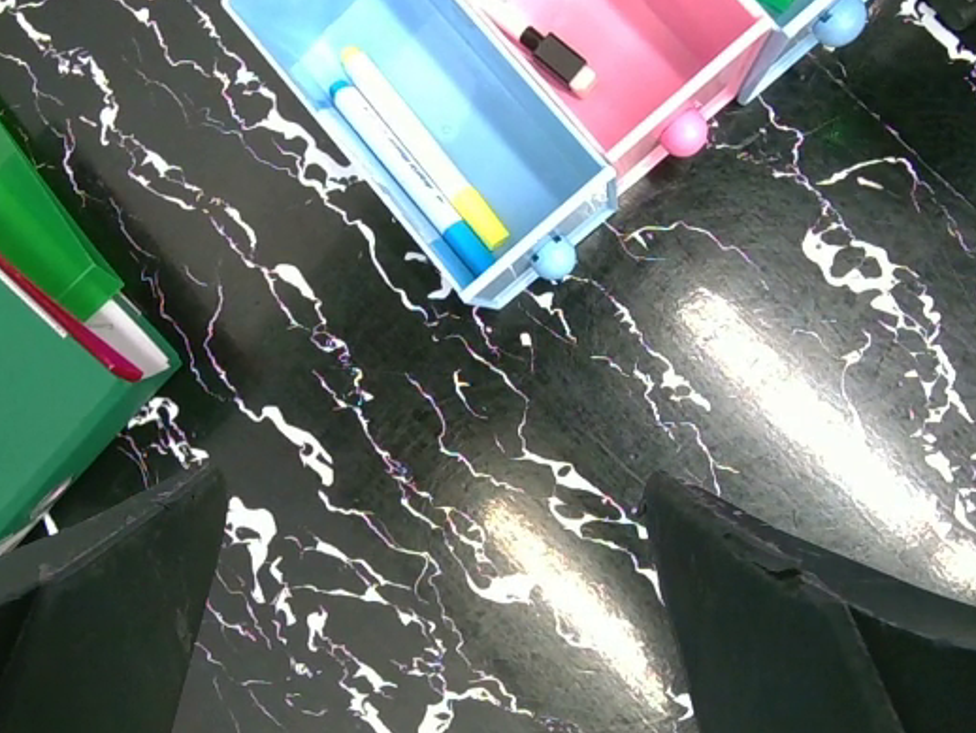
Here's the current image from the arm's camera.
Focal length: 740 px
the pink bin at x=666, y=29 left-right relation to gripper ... right
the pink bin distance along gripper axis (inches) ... 10.4
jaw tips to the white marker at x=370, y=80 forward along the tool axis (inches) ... 10.4
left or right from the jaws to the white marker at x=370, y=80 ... left
